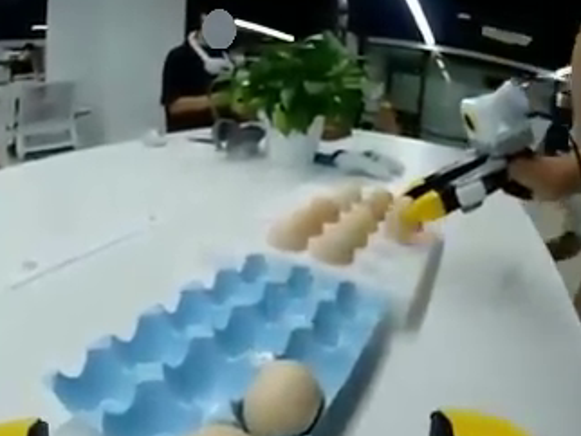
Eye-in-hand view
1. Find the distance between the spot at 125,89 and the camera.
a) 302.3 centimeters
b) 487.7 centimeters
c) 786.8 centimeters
a
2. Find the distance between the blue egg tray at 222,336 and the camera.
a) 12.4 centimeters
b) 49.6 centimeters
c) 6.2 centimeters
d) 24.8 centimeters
d
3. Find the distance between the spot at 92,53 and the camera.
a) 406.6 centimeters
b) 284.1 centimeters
b
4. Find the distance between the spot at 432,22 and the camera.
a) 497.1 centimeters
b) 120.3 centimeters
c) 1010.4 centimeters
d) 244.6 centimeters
a
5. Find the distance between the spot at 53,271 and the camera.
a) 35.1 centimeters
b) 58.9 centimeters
a
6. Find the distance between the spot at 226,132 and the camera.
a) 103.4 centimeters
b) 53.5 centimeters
a
